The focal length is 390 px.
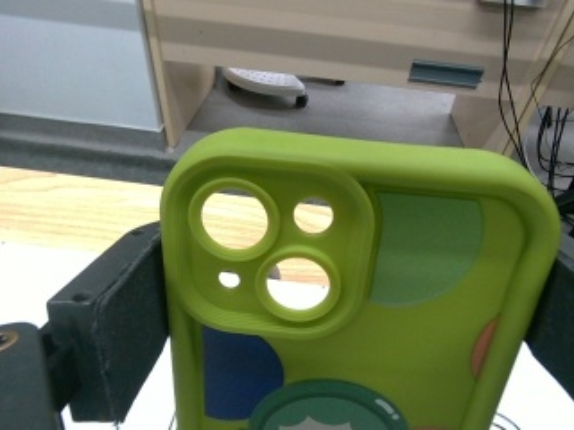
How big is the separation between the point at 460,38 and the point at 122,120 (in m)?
1.14

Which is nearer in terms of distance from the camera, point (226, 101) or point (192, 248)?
point (192, 248)

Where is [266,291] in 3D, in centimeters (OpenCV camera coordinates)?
(-0.4, 1.6, 8.4)

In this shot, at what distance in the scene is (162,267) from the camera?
0.278 feet

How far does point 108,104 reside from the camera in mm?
1367

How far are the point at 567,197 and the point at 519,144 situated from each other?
0.33m

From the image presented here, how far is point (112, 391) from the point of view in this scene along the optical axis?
7.1 cm

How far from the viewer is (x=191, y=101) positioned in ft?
5.23

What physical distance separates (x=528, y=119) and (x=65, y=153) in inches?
62.31

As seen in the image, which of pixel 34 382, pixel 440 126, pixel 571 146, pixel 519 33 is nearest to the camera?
pixel 34 382

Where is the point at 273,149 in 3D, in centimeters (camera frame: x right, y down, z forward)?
(-0.2, -1.2, 7.1)

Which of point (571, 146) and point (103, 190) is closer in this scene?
point (103, 190)

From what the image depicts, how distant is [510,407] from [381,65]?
114.5cm

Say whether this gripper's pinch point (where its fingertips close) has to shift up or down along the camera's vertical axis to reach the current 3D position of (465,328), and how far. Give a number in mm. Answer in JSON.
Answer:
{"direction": "down", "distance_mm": 18}

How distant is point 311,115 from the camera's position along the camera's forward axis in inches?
67.62

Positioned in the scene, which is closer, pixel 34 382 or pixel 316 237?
pixel 34 382

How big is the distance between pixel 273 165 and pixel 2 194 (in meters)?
0.33

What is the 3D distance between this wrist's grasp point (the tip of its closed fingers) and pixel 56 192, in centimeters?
29.1

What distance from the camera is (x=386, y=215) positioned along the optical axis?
2.98 inches

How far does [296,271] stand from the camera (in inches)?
9.65

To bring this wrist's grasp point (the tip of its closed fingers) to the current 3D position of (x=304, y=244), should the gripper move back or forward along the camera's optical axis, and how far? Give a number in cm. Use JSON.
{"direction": "back", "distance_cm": 3.3}

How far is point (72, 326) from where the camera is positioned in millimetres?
66

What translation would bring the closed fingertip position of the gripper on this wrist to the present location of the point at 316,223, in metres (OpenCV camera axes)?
(0.009, 0.000, 0.190)

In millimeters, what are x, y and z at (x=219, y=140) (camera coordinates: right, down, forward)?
(-12, -14, 73)

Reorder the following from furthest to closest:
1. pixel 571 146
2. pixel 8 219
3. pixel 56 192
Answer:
pixel 571 146 > pixel 56 192 > pixel 8 219

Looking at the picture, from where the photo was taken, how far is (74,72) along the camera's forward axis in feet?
4.26

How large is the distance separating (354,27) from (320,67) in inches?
6.01
